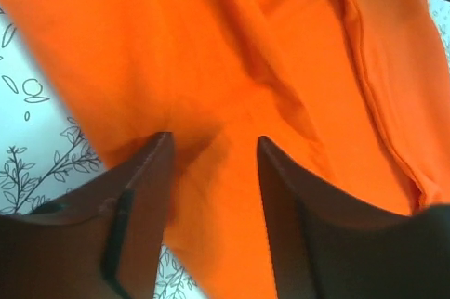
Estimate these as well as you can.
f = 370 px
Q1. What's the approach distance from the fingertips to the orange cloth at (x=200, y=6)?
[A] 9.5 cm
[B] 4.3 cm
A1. [B]

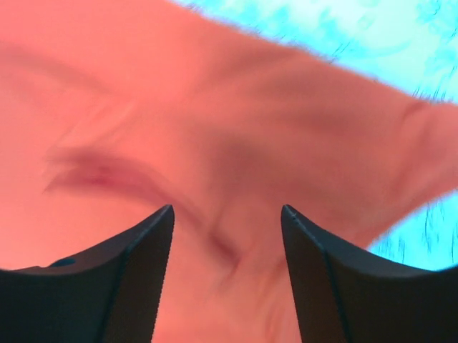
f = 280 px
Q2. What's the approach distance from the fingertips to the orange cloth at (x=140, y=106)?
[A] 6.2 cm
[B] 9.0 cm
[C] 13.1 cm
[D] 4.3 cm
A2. [B]

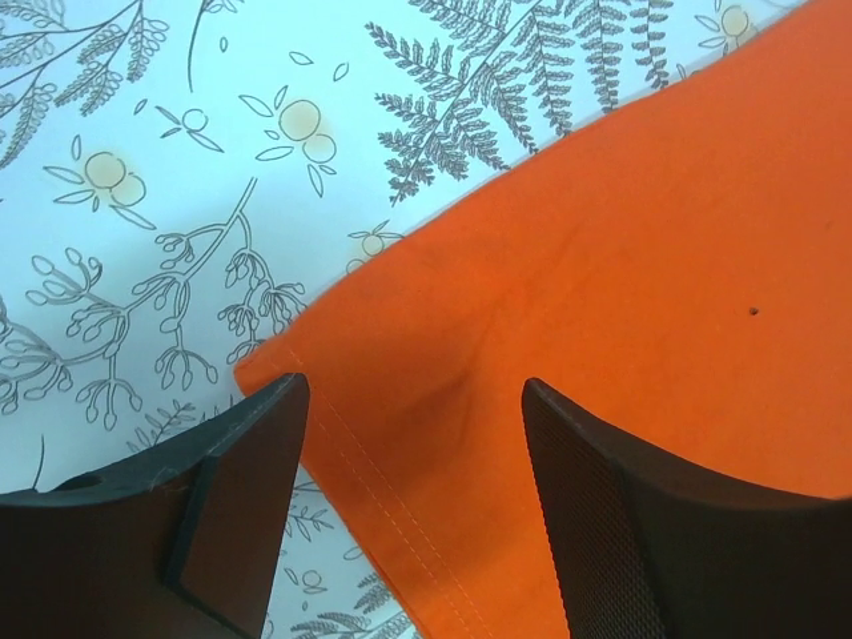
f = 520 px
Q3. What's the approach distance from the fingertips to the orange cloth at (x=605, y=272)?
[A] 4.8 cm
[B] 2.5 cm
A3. [A]

